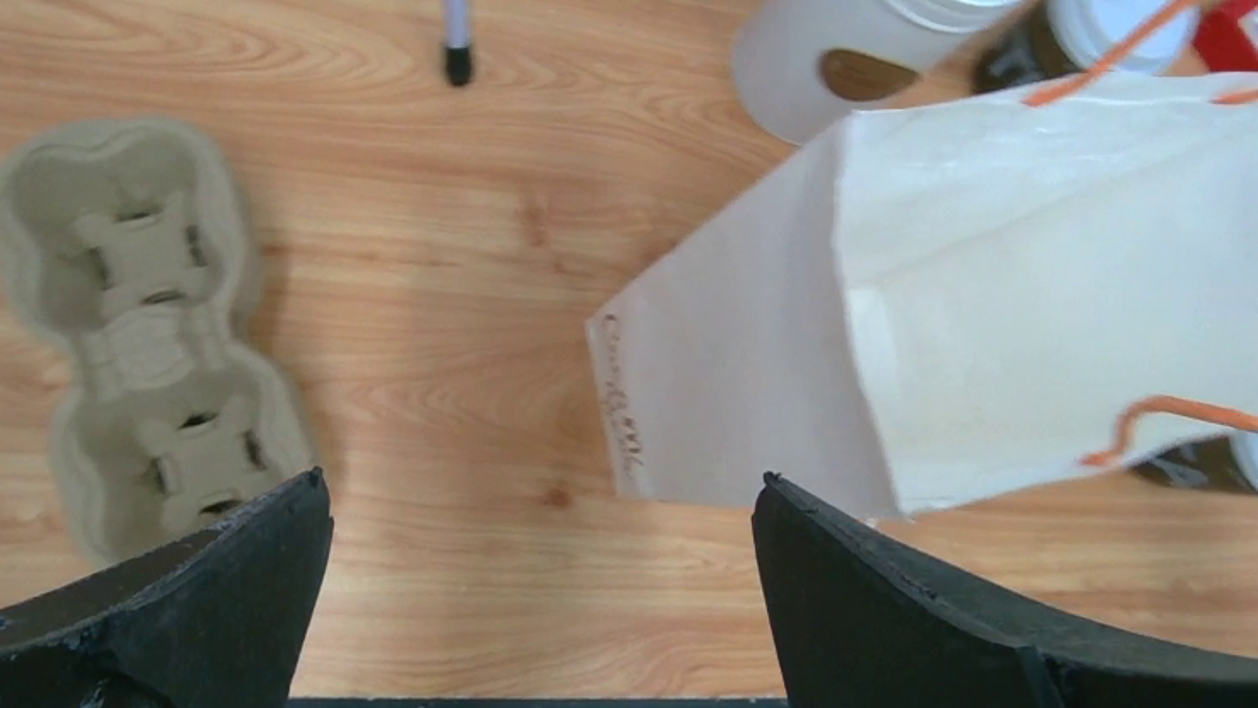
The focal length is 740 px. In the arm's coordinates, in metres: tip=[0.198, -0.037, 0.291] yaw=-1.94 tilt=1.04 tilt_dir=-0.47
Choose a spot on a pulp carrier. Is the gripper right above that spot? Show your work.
Pulp carrier: pixel (144, 328)
Where the gripper would land: (454, 500)
Offset right in the image ≈ -0.148 m
Offset up in the image ≈ 0.075 m
Image right, in the arm's axes = (cos(yaw), sin(yaw)) = (cos(-1.94), sin(-1.94)) = (-0.361, -0.933)
Image up, in the arm's axes = (-sin(yaw), cos(yaw)) = (0.933, -0.361)
Move = offset right × image right + offset up × image up = -0.148 × (-0.361, -0.933) + 0.075 × (0.933, -0.361) = (0.123, 0.111) m
Target = tip + move = (0.198, -0.037) + (0.123, 0.111) = (0.321, 0.074) m
Distance to move = √(0.123² + 0.111²) = 0.166 m
Lined up (within 0.02 m)? 0.166 ≥ 0.02, so no
